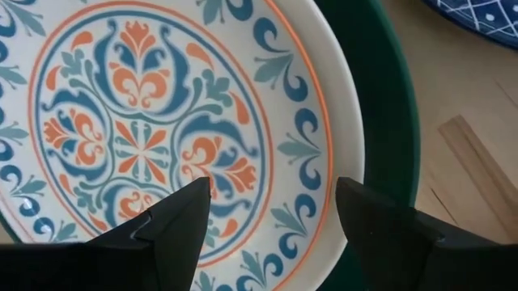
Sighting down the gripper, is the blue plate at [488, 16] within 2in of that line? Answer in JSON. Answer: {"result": false}
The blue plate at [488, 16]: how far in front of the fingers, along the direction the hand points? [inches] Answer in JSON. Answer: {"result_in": 0.3}
